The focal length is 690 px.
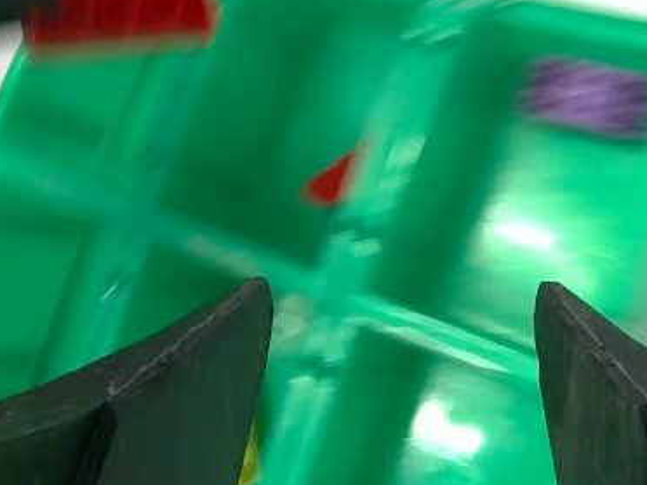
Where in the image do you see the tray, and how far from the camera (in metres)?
(46, 233), 0.453 metres

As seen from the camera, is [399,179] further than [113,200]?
No

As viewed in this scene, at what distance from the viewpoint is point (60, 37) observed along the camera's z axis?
23.4cm

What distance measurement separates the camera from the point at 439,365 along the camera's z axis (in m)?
0.36

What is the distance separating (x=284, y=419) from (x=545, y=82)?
20.6 centimetres

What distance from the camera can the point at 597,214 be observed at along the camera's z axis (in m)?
0.33

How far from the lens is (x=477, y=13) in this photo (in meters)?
0.30

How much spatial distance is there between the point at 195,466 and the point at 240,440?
0.082ft

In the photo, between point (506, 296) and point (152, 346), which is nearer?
point (152, 346)

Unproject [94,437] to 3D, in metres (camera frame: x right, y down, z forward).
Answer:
(-0.024, 0.021, 0.079)

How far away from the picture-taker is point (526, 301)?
338mm

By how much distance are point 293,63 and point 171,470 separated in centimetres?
33.5

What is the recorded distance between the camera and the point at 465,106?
324 mm

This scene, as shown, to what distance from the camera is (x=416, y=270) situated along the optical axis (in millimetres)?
334

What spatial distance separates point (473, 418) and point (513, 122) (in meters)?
0.16

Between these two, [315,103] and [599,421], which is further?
[315,103]

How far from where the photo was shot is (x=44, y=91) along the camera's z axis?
1.384 feet

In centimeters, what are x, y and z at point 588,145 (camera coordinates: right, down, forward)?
(13.6, -5.0, 33.3)
